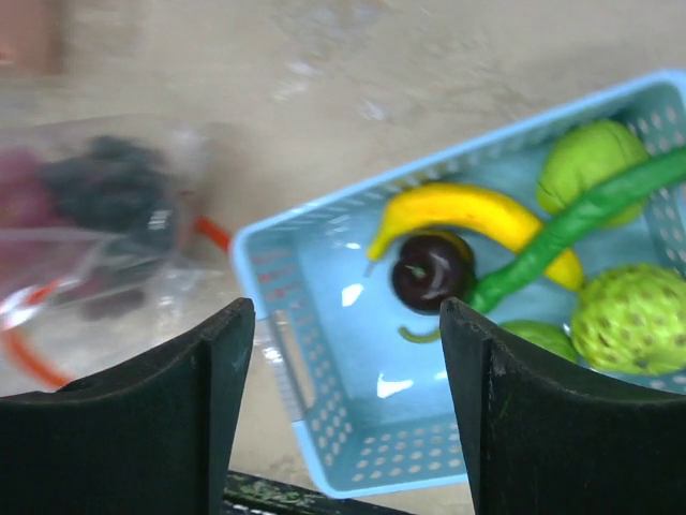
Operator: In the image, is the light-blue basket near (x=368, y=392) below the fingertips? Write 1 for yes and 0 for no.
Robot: 1.
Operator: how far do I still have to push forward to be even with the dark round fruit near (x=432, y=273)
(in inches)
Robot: About 3.7 inches, forward only.
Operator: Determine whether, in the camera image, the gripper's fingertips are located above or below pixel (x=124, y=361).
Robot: In the camera image, the gripper's fingertips are above pixel (x=124, y=361).
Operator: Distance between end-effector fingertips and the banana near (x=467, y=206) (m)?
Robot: The banana near (x=467, y=206) is 0.179 metres away.
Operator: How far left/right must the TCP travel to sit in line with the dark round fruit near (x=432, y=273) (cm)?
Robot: About 5.8 centimetres right.
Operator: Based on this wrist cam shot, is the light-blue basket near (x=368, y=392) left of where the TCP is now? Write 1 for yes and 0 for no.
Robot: 0
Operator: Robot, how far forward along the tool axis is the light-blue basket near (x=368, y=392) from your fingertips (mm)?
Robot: Close to 64 millimetres.
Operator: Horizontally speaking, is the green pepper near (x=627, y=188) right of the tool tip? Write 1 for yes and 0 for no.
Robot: 1
